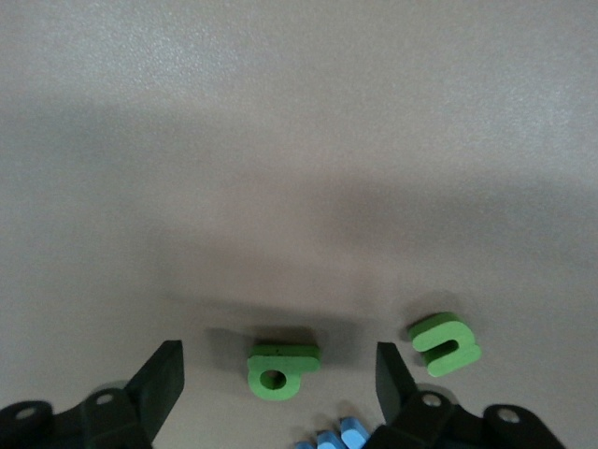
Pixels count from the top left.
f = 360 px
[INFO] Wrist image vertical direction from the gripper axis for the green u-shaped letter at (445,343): Up
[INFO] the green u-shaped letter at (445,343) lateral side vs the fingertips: Right
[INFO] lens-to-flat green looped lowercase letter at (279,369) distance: 16.0 centimeters
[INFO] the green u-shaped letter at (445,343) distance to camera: 15.9 centimeters
